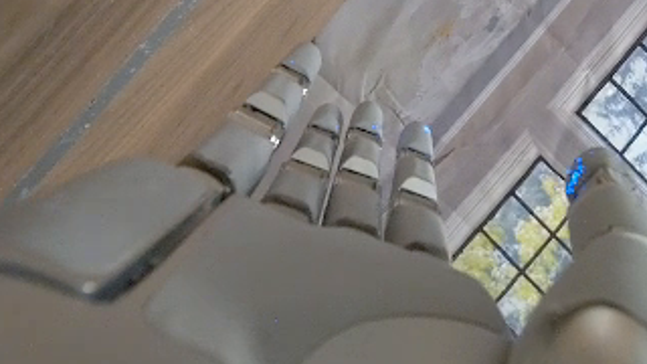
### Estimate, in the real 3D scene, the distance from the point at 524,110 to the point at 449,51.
11.1 centimetres

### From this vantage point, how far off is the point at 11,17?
20.9 centimetres

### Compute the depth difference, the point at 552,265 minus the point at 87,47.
25.0 centimetres

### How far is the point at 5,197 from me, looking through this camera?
30.7 centimetres

